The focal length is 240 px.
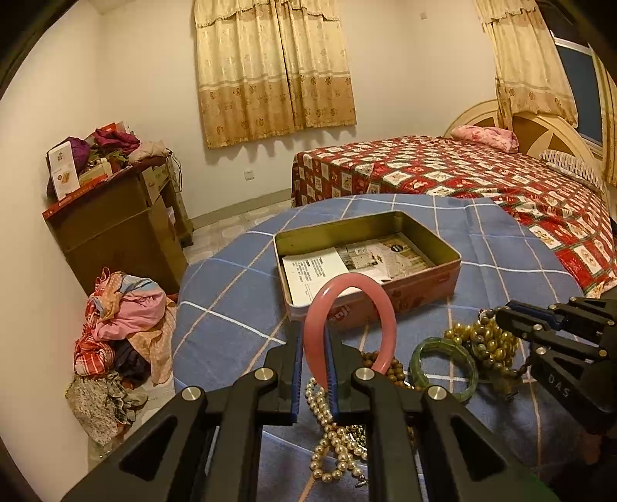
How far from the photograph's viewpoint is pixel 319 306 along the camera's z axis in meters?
0.13

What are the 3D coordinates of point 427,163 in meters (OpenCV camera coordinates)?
(0.450, -0.397, 0.781)

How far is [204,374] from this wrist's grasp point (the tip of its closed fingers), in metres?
0.14

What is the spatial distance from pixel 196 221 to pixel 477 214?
230.7 centimetres

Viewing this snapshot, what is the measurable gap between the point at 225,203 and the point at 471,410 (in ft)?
7.91

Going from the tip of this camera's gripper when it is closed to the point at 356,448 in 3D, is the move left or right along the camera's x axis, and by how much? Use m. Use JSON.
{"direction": "right", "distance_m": 0.031}

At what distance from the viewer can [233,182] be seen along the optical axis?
2.14 metres

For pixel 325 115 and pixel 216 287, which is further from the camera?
pixel 325 115

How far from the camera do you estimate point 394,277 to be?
292 mm

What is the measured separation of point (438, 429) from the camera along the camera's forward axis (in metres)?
0.04

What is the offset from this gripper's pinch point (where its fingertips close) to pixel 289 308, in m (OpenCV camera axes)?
(-0.019, 0.003, 0.080)

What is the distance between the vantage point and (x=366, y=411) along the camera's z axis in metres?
0.06

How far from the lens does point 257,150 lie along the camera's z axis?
6.745ft

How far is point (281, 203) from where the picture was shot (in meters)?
2.37

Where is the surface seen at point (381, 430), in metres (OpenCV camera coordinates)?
(0.018, 0.042, 0.048)

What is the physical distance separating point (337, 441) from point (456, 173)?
2.687 feet

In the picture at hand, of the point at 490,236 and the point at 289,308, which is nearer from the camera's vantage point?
the point at 289,308

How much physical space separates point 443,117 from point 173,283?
3076 mm

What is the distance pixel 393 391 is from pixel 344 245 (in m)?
0.31

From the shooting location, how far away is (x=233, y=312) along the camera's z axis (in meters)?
0.27

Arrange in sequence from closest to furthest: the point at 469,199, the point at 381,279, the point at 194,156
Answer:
the point at 381,279 → the point at 469,199 → the point at 194,156

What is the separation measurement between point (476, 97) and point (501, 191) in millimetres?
2200

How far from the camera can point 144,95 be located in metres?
1.29

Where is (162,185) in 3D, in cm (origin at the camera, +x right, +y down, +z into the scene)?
(-99.8, -54.4, 130.8)

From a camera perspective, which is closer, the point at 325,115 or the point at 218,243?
the point at 218,243

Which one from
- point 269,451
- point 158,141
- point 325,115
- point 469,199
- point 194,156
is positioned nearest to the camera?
point 269,451

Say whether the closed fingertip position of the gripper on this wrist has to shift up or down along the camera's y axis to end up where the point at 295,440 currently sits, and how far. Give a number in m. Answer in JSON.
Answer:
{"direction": "down", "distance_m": 0.094}
